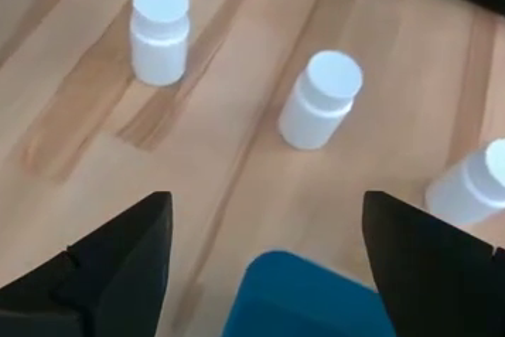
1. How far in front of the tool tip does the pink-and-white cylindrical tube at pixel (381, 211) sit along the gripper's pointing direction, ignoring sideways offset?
no pink-and-white cylindrical tube in view
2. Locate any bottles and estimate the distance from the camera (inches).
(160, 31), 11.5 inches
